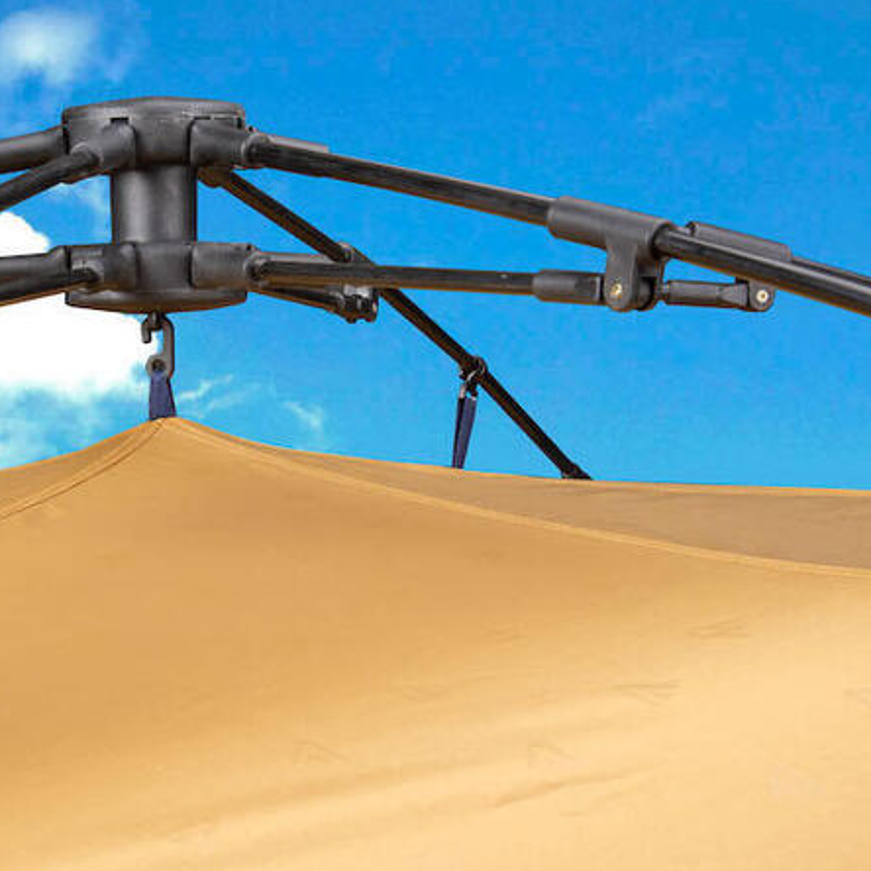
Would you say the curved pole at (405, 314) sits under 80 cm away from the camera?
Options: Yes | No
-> No
